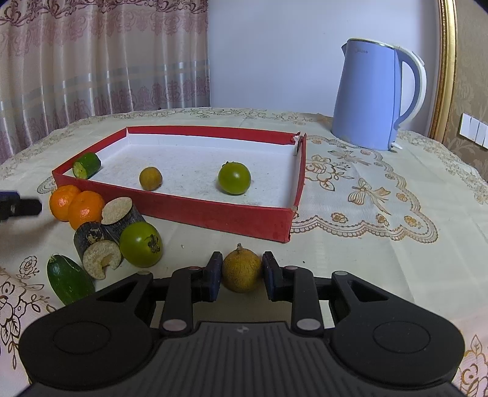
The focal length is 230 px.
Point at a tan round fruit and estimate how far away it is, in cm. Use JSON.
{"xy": [241, 267], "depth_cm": 12.9}
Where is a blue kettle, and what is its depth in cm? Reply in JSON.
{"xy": [368, 119], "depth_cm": 38.7}
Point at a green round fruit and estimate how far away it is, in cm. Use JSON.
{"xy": [139, 243], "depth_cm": 15.3}
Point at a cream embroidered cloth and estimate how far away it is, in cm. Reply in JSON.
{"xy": [402, 219], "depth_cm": 21.7}
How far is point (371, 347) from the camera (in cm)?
4.2
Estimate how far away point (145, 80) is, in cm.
95.8
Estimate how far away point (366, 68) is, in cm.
34.4
